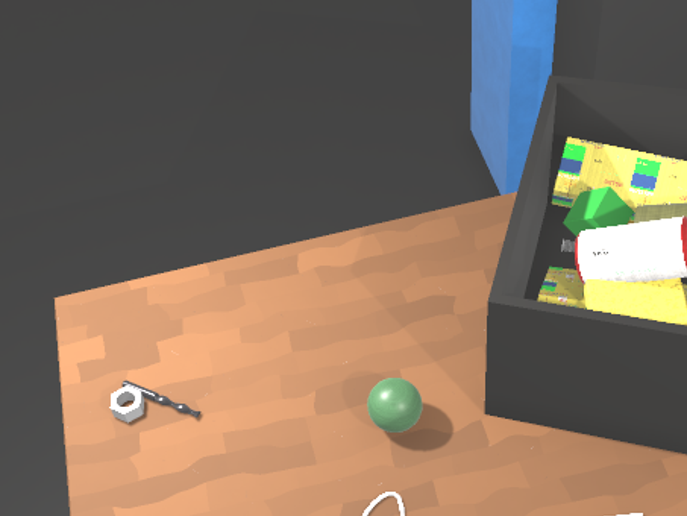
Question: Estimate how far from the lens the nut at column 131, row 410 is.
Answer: 1.37 metres

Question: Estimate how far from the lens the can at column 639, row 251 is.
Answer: 1.21 metres

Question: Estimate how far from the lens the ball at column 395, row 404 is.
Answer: 1.30 metres

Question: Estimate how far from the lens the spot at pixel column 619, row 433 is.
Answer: 1.30 metres

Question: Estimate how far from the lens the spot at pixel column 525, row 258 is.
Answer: 1.39 metres

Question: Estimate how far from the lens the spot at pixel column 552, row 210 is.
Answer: 1.56 metres

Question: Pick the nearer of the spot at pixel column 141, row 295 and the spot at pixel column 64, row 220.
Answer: the spot at pixel column 141, row 295

